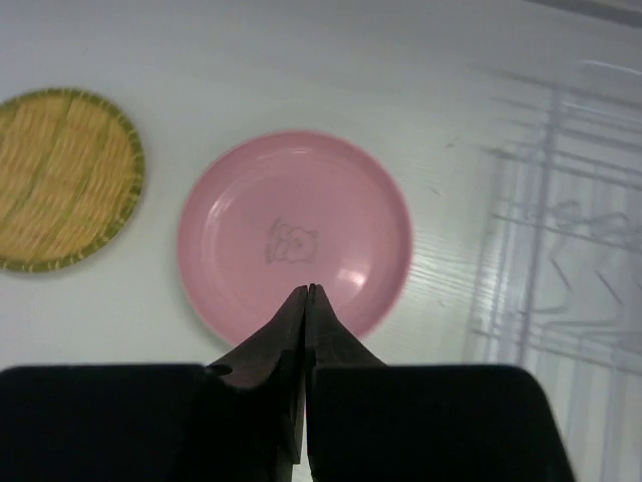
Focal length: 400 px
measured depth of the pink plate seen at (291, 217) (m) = 0.365
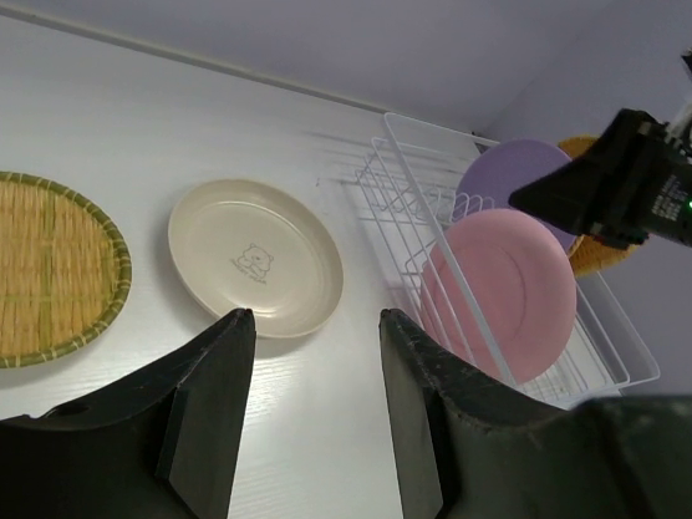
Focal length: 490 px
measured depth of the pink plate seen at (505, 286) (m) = 0.528
